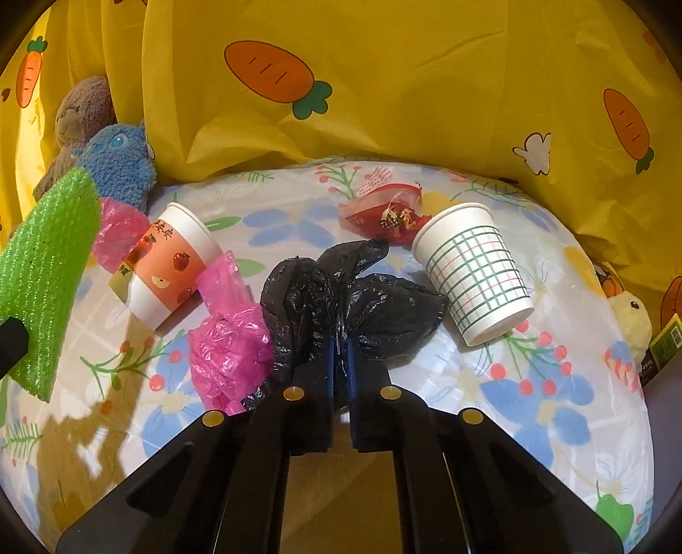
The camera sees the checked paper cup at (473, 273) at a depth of 5.3 inches.
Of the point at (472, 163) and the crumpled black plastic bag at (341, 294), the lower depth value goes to the crumpled black plastic bag at (341, 294).
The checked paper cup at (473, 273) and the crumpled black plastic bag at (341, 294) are 3.0 inches apart.
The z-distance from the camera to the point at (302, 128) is 12.9 inches.
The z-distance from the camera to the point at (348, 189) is 11.2 inches.
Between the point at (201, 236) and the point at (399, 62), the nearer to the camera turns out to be the point at (201, 236).
